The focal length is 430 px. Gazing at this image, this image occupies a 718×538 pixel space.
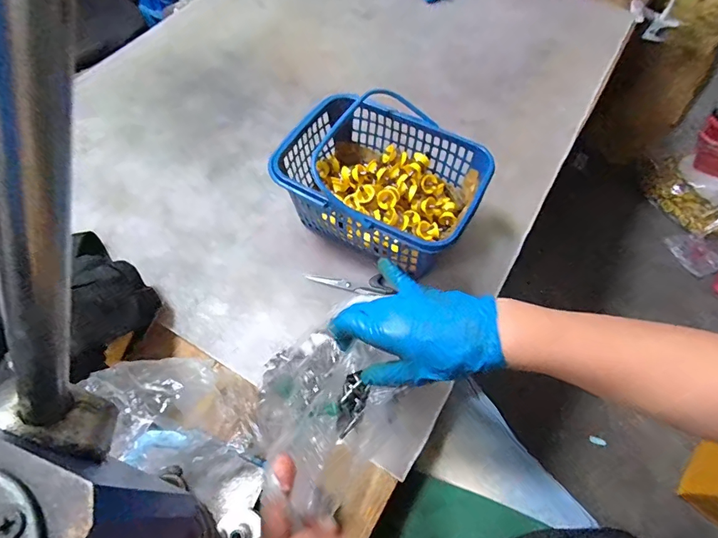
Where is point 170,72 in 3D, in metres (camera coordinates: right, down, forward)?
(-0.326, -0.340, 0.738)

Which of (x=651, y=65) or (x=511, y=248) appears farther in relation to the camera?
(x=651, y=65)

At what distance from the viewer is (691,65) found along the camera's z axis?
1134 mm

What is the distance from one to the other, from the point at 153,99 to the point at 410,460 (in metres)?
0.67

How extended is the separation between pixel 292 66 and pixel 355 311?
22.48 inches

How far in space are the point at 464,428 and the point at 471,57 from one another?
2.128 ft

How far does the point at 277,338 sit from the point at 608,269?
1172 millimetres

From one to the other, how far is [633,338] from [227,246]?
1.519 feet

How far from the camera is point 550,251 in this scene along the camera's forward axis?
4.318 ft

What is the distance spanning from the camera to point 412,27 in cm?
79.7

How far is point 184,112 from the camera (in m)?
0.70

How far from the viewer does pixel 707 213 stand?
1277mm

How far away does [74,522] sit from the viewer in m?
0.11

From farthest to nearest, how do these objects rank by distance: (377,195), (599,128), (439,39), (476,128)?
(599,128)
(439,39)
(476,128)
(377,195)

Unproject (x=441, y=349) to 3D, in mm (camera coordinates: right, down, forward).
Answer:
(62, 61, 322)

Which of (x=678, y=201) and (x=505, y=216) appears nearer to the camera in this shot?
(x=505, y=216)

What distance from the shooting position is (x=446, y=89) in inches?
29.41

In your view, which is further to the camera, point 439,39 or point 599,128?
point 599,128

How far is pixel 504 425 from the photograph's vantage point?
0.54 metres

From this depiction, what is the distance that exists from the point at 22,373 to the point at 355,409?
0.35 metres

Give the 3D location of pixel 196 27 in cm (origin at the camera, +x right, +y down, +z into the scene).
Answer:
(-29.9, -44.6, 78.7)

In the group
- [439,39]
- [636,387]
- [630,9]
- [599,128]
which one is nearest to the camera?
[636,387]

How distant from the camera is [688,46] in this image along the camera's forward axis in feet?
3.58
